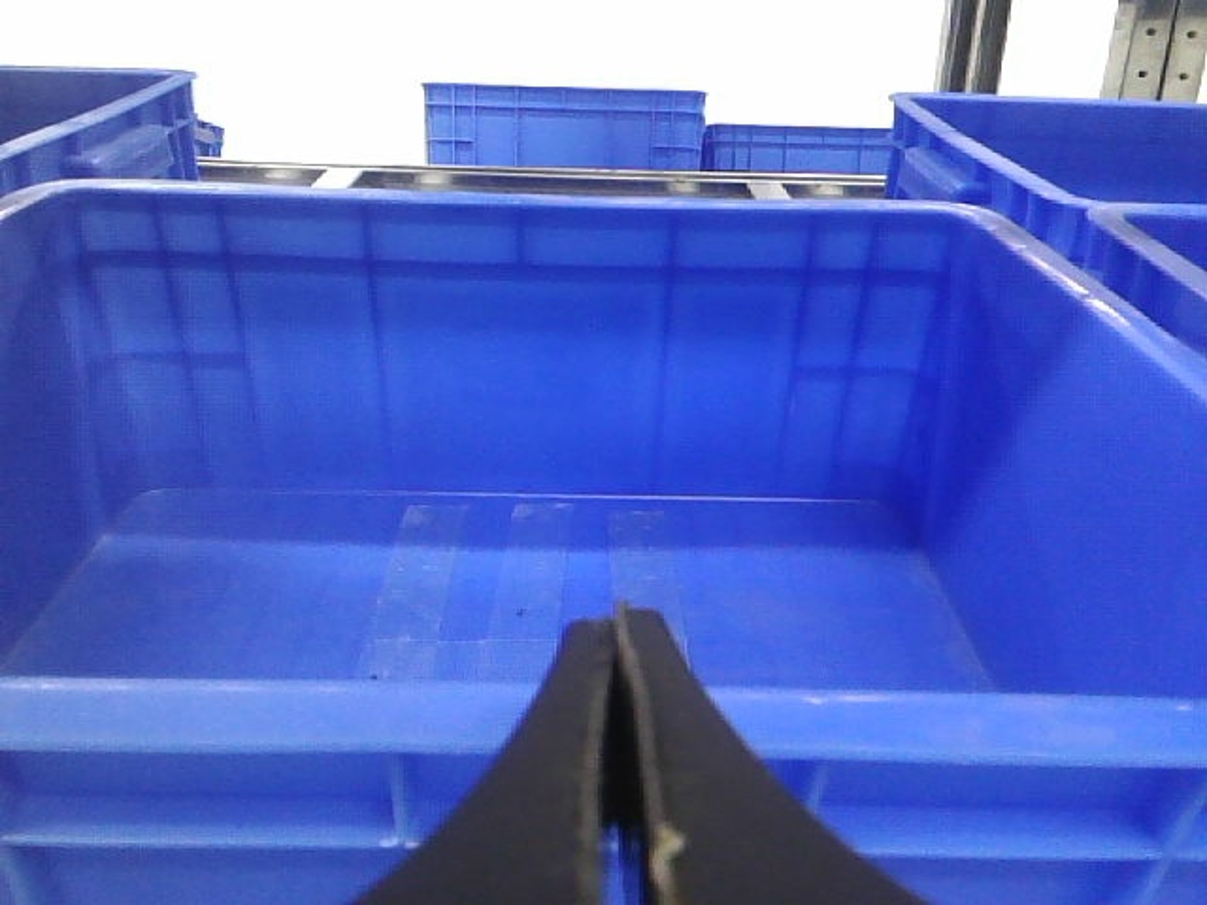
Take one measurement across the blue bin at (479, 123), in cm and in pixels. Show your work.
True span ≈ 30.8 cm
Edges: (427, 123), (703, 132)
Apparent span = √((703 − 427)² + (132 − 123)²) = 276 px
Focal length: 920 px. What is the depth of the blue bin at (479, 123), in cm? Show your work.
Distance from the camera = focal length × true span ÷ apparent span = 920 × 30.8 ÷ 276 = 102.7 cm
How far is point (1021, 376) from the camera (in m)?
0.347
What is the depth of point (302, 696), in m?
0.162
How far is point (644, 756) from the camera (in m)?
0.082
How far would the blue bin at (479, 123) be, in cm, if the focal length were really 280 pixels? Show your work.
Distance from the camera = focal length × true span ÷ apparent span = 280 × 30.8 ÷ 276 = 31.2 cm
